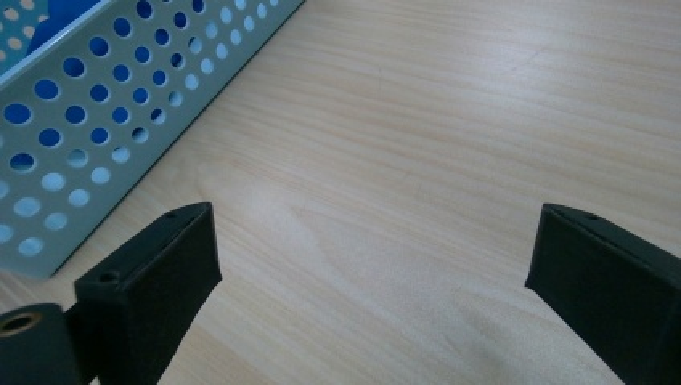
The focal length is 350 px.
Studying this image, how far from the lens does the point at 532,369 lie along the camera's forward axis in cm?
12.6

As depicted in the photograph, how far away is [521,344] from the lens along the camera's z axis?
0.131 m

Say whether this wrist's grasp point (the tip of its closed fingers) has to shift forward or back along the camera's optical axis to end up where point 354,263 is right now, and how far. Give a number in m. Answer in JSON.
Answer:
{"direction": "forward", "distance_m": 0.047}

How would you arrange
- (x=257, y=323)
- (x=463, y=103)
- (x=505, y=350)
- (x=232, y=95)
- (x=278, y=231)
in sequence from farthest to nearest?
(x=232, y=95), (x=463, y=103), (x=278, y=231), (x=257, y=323), (x=505, y=350)

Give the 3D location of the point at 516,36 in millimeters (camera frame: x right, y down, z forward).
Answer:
(110, -98, 216)

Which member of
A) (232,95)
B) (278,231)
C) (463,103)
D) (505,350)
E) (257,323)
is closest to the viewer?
(505,350)

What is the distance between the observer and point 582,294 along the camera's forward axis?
0.077m

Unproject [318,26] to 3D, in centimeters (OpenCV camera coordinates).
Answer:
(-1.6, -12.3, 25.8)

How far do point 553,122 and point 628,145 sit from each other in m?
0.034

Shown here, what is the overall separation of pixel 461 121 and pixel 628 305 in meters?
0.138

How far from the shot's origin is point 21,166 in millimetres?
154

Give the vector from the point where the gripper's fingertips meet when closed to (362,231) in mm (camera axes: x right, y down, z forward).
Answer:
(2, 12, 54)

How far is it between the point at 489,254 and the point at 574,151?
0.230 ft

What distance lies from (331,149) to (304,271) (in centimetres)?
7.0

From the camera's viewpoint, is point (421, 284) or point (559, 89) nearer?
point (421, 284)

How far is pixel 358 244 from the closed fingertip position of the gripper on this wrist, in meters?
0.054

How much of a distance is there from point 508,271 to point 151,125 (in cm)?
19.9

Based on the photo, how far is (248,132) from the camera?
21.4 cm

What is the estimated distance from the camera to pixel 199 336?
15.4 cm

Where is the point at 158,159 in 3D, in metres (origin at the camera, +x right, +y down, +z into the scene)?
(-0.112, -0.020, 0.214)

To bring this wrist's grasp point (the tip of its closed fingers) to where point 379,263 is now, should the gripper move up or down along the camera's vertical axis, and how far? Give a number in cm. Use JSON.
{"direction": "down", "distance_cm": 2.6}

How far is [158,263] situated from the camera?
2.59 inches

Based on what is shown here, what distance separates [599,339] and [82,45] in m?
0.211

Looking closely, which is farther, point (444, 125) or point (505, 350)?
point (444, 125)

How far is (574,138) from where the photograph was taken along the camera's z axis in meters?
0.172

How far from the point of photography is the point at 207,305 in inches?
6.31

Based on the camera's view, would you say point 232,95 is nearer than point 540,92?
No
